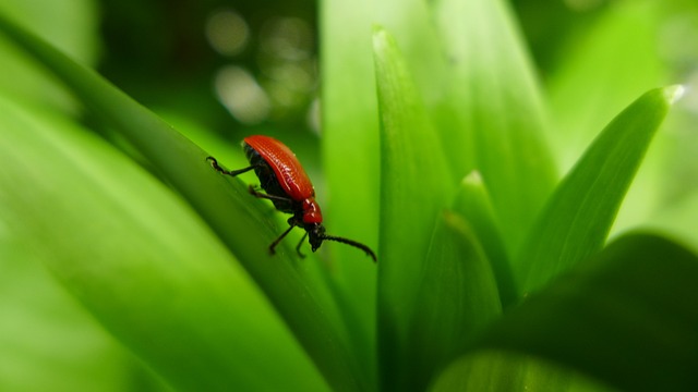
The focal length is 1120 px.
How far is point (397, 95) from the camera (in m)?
0.058
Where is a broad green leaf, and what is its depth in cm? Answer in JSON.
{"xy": [590, 194], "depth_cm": 5.6}
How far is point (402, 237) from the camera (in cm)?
5.8
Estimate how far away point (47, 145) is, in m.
0.056
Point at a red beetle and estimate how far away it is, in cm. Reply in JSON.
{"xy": [287, 190], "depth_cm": 6.9}
